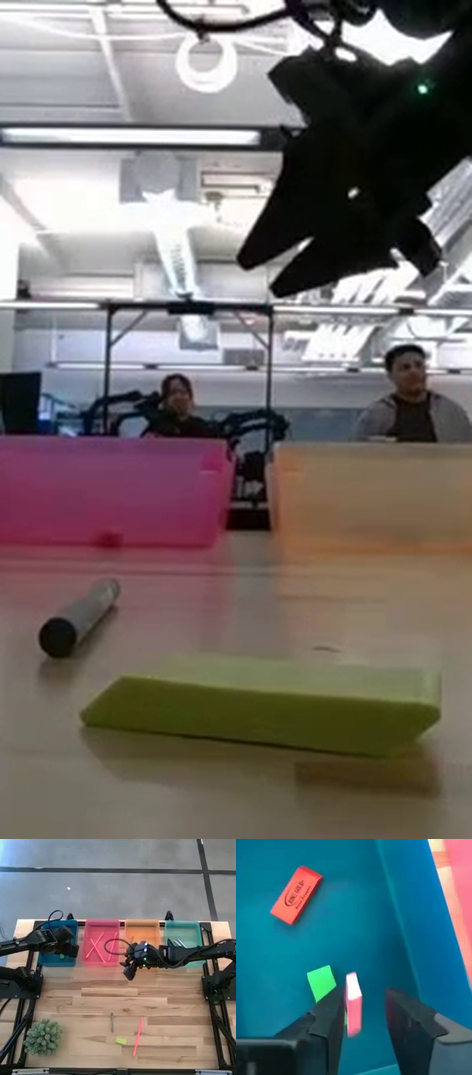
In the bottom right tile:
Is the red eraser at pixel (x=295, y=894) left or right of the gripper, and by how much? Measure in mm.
54 millimeters left

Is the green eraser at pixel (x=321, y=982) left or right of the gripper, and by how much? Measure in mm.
32 millimeters left

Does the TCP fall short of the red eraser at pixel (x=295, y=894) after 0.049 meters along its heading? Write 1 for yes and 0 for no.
1

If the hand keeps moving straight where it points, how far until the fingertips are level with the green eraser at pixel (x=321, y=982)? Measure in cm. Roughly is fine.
6 centimeters

